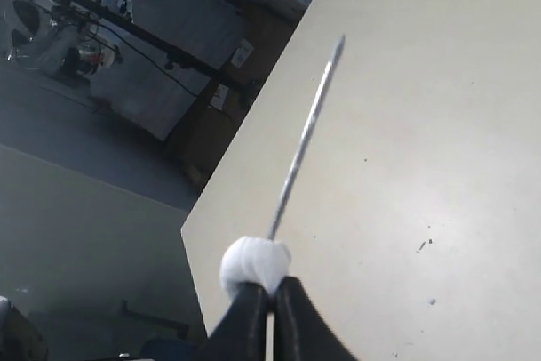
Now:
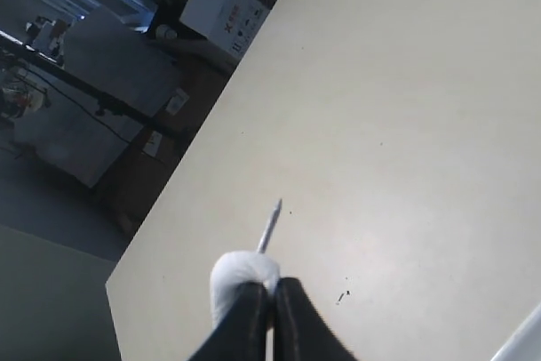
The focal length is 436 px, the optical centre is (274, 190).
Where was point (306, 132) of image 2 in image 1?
[383, 75]
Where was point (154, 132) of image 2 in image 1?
[220, 86]
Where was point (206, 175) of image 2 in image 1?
[275, 125]
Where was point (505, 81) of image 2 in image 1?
out of view
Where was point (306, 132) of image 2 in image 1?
[383, 74]
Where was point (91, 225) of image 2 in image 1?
[164, 177]
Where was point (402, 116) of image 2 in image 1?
[498, 51]
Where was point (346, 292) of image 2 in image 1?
[429, 241]
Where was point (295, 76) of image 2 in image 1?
[371, 14]
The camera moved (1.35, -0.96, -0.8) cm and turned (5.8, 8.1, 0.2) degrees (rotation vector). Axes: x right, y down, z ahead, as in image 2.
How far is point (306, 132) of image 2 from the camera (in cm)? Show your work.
Same point in image 1: (383, 75)
Lens distortion: small
Without the rotation = (383, 75) rotated by (-5.8, -8.1, -0.2) degrees = (317, 123)
Parallax in x = 317 - 306 = 11 px
Pixels from centre = 317 - 274 = 43 px
Depth = (focal length × move right - pixels from centre × move ahead) / parallax = (436 × 1.35 - 43 × (-0.8)) / 11 = (588.6 - (-34.4)) / 11 = 623 / 11 = 56.6 cm
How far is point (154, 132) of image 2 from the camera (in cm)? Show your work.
Same point in image 1: (220, 86)
Lens distortion: small
Without the rotation = (220, 86) rotated by (-5.8, -8.1, -0.2) degrees = (157, 130)
Parallax in x = 157 - 154 = 3 px, too small to triangulate
Estimated depth ≈ 182.4 cm
